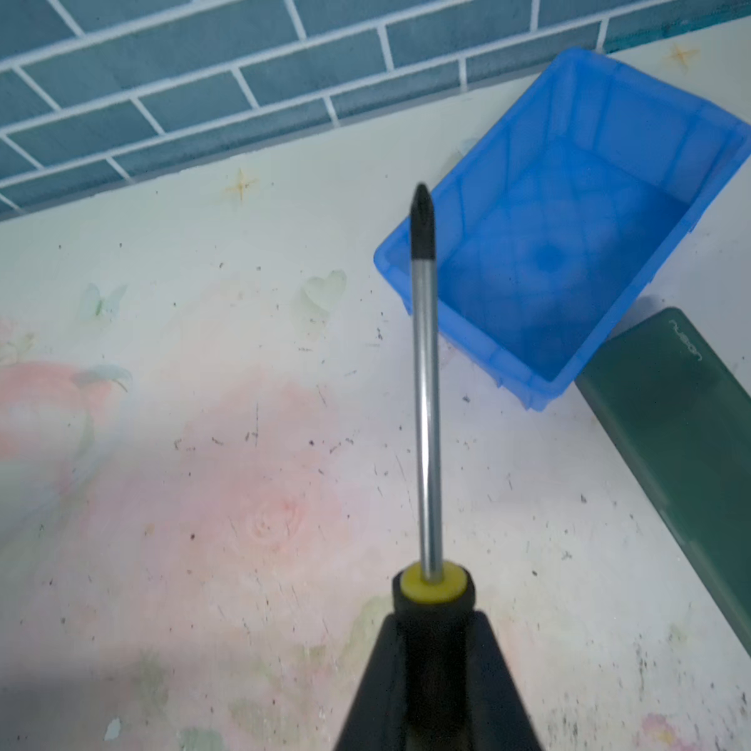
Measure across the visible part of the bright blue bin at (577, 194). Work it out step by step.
Physical size ≈ 20.9 cm
Opposite edges: (455, 345), (661, 82)
Size in pixels = √((661 − 455)² + (345 − 82)²) = 334 px
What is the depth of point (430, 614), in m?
0.09
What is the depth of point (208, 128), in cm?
40.3
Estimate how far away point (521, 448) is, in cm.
27.0
